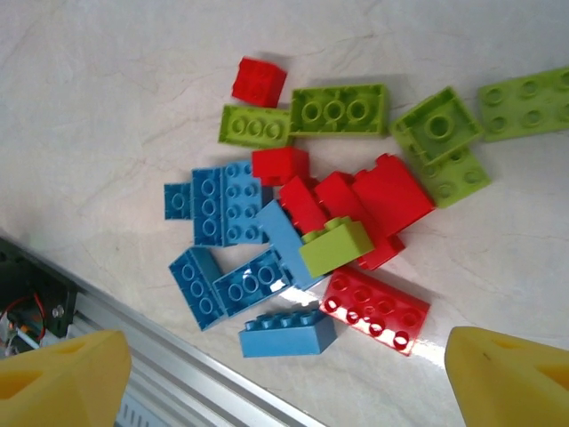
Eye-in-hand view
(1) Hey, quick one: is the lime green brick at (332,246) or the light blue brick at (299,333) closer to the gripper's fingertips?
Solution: The lime green brick
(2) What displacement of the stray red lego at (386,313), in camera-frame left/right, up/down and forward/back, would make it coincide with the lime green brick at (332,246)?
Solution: Left 1.5 inches, up 1.7 inches, back 1.1 inches
